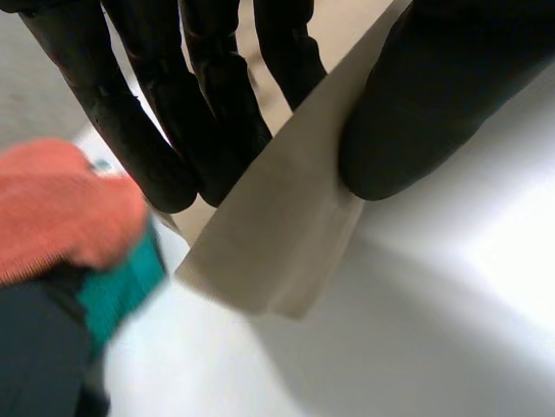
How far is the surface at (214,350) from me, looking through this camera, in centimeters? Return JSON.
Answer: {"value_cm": 22.6}
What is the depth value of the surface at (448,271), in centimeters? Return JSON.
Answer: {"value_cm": 18.7}
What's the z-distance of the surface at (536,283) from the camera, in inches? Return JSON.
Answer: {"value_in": 6.7}
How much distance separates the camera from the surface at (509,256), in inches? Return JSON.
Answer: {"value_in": 7.1}
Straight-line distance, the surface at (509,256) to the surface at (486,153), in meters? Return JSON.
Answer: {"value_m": 0.055}
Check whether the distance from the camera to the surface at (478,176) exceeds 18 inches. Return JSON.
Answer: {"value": false}
